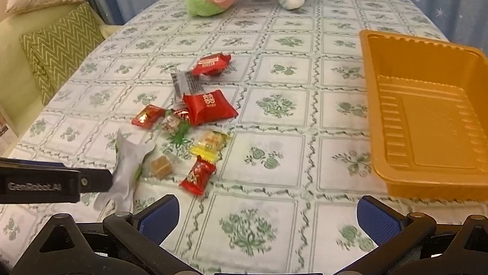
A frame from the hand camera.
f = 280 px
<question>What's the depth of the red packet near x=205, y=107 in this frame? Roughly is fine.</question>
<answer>about 0.33 metres</answer>
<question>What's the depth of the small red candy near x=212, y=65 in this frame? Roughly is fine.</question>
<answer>about 0.40 metres</answer>
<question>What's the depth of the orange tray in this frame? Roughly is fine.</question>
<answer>about 0.31 metres</answer>
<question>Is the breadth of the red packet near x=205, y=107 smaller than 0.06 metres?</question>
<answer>yes</answer>
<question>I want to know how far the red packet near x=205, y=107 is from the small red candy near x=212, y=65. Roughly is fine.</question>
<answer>about 0.10 metres</answer>
